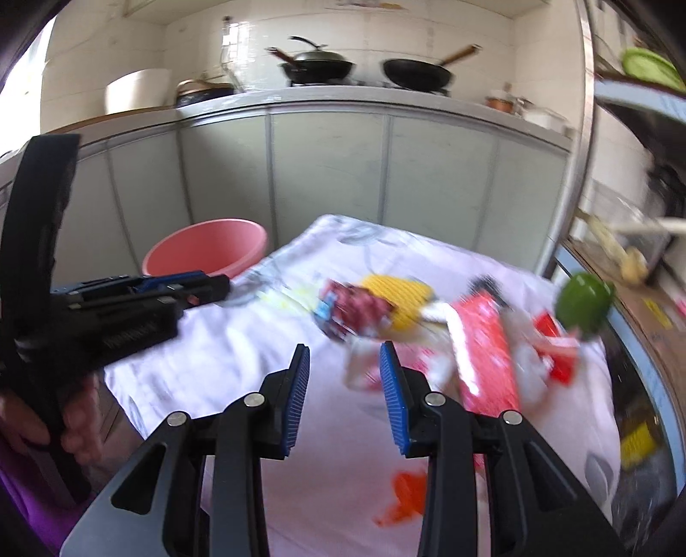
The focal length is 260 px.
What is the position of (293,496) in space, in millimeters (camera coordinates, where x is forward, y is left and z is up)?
(134, 34, -146)

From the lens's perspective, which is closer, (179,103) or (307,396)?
(307,396)

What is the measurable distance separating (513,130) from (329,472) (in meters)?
1.052

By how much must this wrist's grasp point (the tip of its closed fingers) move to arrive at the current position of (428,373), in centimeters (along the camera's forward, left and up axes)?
(6.1, -6.5, -3.5)

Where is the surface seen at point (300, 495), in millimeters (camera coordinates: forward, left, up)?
(135, 30, -146)

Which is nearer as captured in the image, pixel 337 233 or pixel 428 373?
pixel 428 373

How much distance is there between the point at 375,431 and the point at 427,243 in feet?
1.014

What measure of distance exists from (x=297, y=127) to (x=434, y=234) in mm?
631

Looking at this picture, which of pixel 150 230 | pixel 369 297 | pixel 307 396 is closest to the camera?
pixel 307 396

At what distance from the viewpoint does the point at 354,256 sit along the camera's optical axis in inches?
15.62

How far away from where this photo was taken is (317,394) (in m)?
0.210

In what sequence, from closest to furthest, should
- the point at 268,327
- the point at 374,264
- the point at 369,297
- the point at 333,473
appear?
the point at 333,473
the point at 369,297
the point at 268,327
the point at 374,264

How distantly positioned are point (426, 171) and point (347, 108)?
13.38 inches

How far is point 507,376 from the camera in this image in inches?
6.08

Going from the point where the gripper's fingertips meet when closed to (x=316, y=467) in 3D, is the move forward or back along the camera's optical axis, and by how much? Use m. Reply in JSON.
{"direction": "forward", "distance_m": 0.026}

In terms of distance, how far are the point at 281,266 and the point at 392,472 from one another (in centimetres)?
28.9

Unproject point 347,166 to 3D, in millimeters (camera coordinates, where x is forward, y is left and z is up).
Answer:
(830, -10, 392)

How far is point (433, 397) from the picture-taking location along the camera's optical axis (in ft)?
0.250

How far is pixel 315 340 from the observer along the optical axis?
0.261 meters

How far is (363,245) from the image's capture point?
42.3 centimetres

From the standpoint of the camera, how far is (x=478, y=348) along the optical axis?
0.177 m

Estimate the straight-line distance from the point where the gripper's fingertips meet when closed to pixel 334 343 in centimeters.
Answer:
13.4

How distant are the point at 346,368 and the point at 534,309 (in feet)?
0.919

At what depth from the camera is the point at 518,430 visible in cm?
5.6

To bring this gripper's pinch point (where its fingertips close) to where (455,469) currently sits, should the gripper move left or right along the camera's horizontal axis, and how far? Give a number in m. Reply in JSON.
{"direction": "right", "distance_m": 0.026}

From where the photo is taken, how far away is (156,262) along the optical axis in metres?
0.384

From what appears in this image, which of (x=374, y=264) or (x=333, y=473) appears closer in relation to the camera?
(x=333, y=473)
